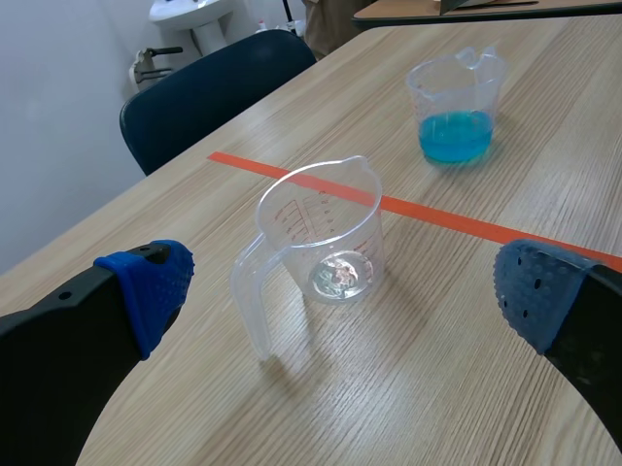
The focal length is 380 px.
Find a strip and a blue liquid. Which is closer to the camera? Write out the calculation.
Strip: pixel (491, 232), depth ≈ 32.6 cm
Blue liquid: pixel (452, 136), depth ≈ 38.4 cm
Compare the depths: 32.6 < 38.4
Closer: strip
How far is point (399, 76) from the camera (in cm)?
61.8
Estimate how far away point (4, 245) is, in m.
1.248
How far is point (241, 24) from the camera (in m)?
2.406
